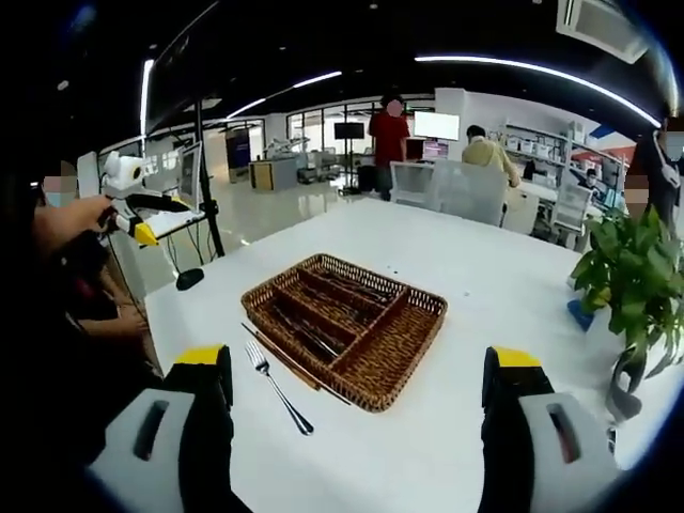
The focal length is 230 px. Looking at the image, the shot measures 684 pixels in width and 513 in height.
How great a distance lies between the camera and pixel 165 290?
50.1cm

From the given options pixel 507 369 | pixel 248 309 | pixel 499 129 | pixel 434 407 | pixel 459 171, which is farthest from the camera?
pixel 499 129

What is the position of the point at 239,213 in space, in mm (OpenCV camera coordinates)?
(-2129, -675, 3783)

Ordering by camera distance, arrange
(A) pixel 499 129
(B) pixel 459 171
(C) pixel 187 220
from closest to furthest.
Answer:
1. (C) pixel 187 220
2. (B) pixel 459 171
3. (A) pixel 499 129

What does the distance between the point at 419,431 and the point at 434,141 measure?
11.093 ft

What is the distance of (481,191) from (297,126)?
649.3 cm

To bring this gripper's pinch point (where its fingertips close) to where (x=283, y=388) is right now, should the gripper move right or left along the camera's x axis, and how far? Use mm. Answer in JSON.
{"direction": "left", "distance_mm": 126}

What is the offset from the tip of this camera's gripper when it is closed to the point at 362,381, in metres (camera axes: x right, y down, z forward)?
(0.002, 0.155, 0.189)

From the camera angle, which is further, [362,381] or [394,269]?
[394,269]

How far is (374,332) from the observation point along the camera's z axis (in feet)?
1.26

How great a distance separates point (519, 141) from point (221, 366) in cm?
543.2

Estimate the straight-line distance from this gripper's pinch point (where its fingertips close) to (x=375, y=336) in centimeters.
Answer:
28.6

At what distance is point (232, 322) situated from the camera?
0.43 m

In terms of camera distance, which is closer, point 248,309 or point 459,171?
point 248,309

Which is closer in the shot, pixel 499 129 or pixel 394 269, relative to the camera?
pixel 394 269

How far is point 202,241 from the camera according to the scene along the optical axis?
2810 millimetres

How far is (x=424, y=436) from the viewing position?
0.23m

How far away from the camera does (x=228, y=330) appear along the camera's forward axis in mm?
405

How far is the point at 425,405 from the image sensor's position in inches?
10.82

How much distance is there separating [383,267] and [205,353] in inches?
23.33

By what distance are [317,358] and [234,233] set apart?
315.9cm

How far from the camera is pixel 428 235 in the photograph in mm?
863

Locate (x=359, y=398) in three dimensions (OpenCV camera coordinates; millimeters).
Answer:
(7, 208, 267)

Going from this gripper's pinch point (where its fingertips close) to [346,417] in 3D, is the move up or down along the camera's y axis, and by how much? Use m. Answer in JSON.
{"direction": "down", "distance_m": 0.190}

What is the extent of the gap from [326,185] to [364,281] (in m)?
5.28

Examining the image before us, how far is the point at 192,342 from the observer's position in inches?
14.05

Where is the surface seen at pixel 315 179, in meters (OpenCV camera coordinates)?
(-1.020, -1.861, 5.707)
